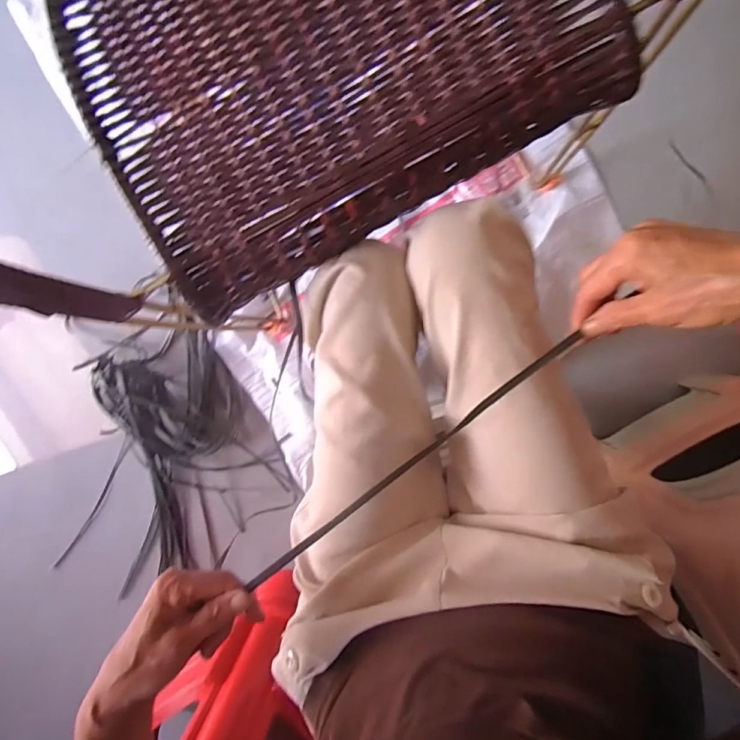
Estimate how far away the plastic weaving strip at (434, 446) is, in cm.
32.3
